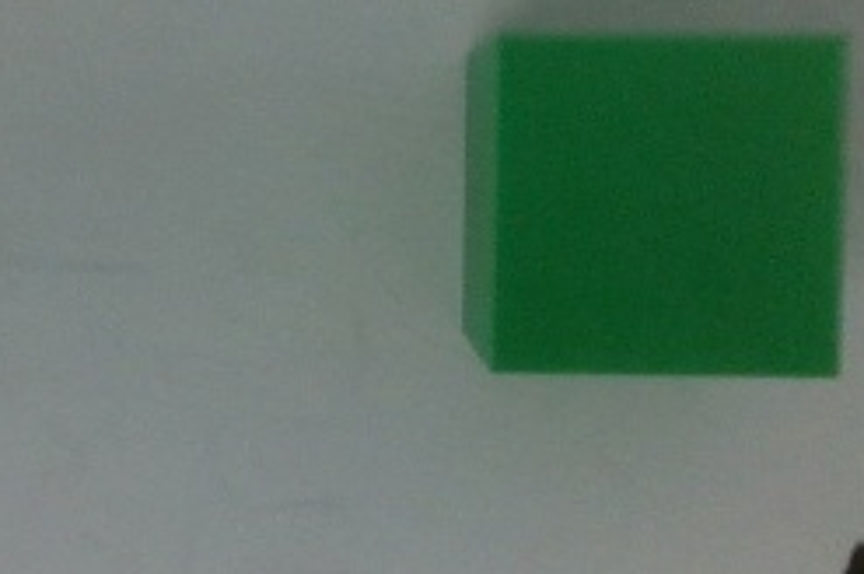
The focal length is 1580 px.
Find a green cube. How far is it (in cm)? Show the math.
Location: (655, 201)
Endpoints: (653, 372), (657, 33)
Size in pixels = √((657 − 653)² + (372 − 33)²) = 339 px
Physical size ≈ 4.8 cm
Distance from the camera = focal length × physical size ÷ size in pixels = 1580 × 4.8 ÷ 339 = 22.4 cm
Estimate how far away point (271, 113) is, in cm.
27.5
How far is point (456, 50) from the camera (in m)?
0.272
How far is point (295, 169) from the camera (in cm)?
27.5
